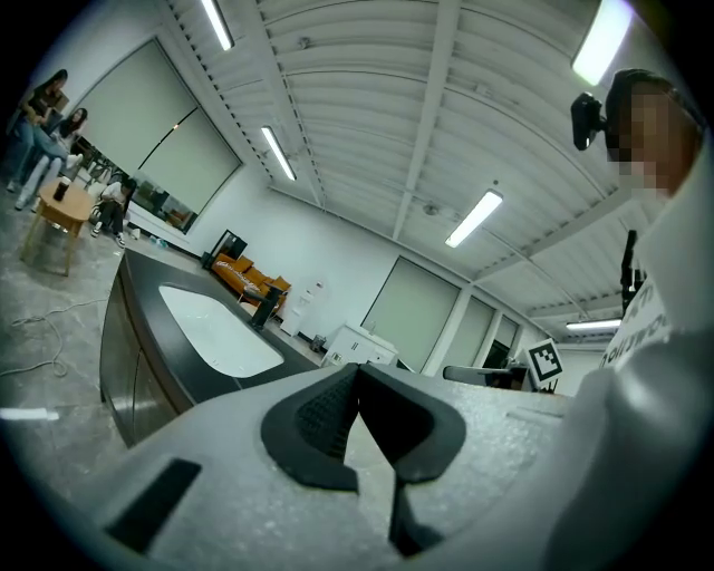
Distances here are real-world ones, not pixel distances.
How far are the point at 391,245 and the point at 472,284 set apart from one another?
2027 millimetres

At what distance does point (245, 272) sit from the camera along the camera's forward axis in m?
3.474

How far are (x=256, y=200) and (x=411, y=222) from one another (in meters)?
4.150

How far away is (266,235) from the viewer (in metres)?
3.841

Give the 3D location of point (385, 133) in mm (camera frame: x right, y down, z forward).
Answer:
(325, -1741, 1585)

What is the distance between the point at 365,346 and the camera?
2653 mm

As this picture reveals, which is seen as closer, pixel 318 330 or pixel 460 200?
pixel 460 200

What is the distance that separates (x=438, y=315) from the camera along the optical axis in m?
3.338

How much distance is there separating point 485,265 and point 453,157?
2.162m

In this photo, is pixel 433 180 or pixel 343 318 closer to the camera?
pixel 433 180

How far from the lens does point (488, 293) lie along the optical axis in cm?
328.0

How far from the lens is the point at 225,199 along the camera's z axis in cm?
326.1

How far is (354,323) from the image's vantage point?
10.871ft

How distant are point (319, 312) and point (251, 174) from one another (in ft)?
12.842

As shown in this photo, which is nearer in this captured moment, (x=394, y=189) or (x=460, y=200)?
(x=460, y=200)

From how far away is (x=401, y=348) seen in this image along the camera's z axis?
127.39 inches

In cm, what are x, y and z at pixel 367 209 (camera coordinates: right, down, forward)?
(20.4, -148.6, 327.8)
